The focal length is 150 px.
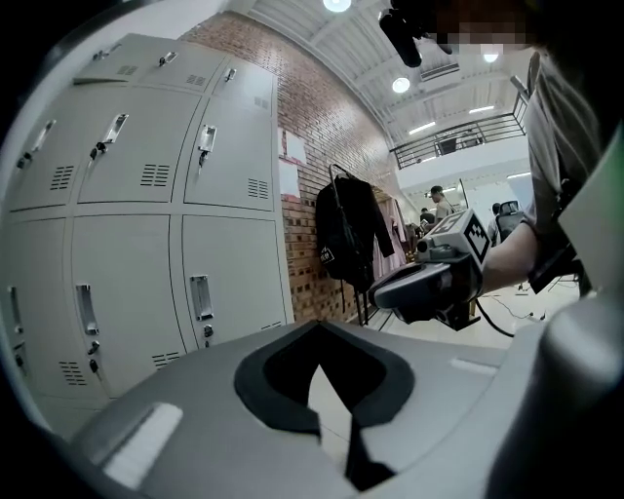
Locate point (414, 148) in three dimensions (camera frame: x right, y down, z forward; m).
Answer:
(3.123, -3.092, 3.485)

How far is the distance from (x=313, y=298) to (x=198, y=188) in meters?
0.99

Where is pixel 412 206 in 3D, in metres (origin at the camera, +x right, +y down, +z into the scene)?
(3.452, -1.481, 4.447)

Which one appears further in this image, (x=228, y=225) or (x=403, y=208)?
(x=403, y=208)

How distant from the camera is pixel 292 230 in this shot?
3.332ft

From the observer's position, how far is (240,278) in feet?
1.19

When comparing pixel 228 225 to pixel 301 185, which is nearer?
pixel 228 225

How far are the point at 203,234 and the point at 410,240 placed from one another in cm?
201.2

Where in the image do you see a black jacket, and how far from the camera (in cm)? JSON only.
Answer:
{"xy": [346, 235], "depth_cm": 89.2}

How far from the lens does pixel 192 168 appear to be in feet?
0.97

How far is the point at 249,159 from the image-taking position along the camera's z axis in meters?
0.41

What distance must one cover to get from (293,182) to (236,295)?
96.6 centimetres

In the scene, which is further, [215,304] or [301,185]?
[301,185]

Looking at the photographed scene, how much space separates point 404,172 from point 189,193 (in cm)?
502.6

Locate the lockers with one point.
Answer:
[147, 245]

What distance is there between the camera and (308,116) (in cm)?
132.3

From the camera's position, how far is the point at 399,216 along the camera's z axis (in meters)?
1.43

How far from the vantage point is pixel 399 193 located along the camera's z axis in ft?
11.97

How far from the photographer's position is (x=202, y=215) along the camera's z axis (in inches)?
12.33
